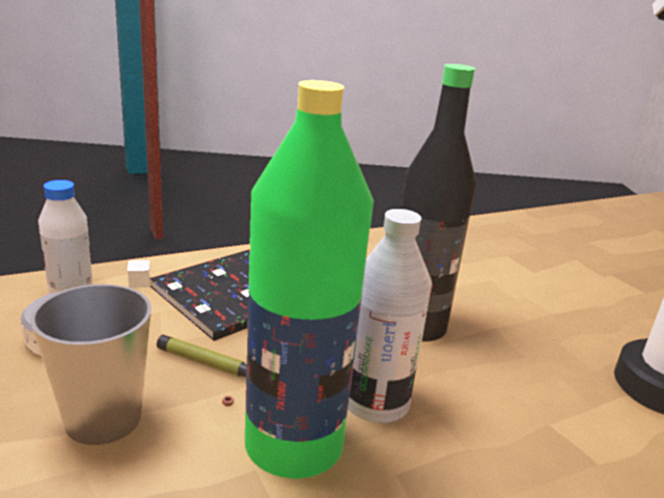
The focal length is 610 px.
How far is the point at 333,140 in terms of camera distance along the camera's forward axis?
405 mm

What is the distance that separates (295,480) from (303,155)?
27.0 cm

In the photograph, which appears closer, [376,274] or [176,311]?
[376,274]

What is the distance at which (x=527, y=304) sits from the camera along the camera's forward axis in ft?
2.62

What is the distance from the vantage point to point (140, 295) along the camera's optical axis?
1.717 ft

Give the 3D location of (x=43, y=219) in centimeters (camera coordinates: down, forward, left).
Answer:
(-3.3, 67.3, 32.0)

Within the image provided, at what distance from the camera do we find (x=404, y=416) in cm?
58.0

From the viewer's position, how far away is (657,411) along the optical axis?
614 mm

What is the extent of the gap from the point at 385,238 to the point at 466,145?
17.0 centimetres

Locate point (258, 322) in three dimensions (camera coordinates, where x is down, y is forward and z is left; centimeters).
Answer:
(5.4, 45.1, 5.4)

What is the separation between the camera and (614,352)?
0.71m

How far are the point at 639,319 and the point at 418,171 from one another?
0.39 metres

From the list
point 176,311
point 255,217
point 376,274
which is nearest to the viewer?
point 255,217

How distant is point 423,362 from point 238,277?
260mm

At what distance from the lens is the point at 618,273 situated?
2.975ft

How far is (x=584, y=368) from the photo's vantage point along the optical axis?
2.221 ft

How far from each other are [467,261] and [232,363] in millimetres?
428

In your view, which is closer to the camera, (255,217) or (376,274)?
(255,217)

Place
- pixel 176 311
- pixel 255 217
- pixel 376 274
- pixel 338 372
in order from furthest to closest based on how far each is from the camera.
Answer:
pixel 176 311 > pixel 376 274 > pixel 338 372 > pixel 255 217

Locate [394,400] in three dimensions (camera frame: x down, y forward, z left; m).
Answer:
(0.140, 0.561, -0.058)

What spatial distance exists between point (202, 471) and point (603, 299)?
23.24 inches

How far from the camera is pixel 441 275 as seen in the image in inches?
26.04
